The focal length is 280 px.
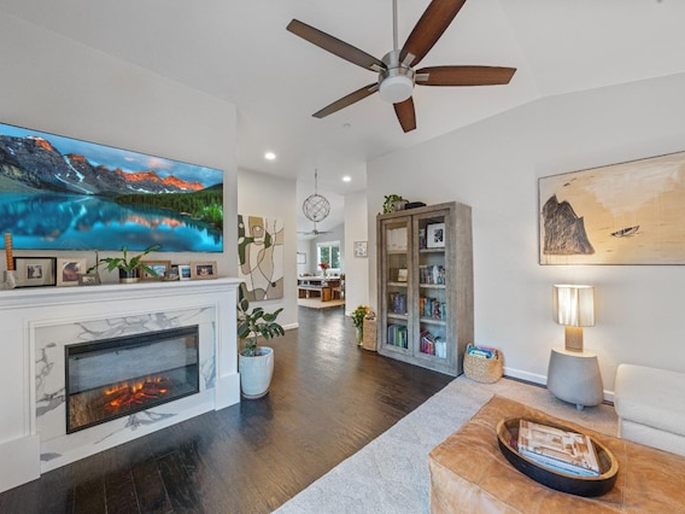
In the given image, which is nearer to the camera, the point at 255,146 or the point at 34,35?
the point at 34,35

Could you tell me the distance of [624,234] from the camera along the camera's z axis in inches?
98.1

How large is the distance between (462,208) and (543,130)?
3.51ft

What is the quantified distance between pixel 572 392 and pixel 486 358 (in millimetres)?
728

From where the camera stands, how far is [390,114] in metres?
3.15

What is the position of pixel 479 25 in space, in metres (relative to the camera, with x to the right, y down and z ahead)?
(1.02, -1.72, 2.09)

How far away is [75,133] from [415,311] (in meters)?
3.61

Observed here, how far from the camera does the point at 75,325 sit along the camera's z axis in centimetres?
192

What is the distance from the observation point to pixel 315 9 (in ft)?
6.32

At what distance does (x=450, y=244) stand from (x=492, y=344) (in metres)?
1.27

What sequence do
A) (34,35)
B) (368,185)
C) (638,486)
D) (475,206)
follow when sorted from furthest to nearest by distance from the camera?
(368,185) > (475,206) > (34,35) > (638,486)

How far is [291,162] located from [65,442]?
397 centimetres

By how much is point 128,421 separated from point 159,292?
38.0 inches

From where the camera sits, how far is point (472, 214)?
11.2 feet

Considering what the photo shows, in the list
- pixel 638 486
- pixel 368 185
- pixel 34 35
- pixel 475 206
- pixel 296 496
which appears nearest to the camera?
pixel 638 486

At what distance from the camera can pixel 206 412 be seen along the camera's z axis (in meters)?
2.45

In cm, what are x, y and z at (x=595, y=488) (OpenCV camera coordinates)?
(93, 85, 103)

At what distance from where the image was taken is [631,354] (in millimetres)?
2468

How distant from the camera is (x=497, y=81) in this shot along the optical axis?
1912mm

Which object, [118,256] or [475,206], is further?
[475,206]

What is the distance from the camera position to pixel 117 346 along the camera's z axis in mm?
2116

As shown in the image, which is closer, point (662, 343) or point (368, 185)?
point (662, 343)

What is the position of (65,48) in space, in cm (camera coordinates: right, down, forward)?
(-202, -152, 206)
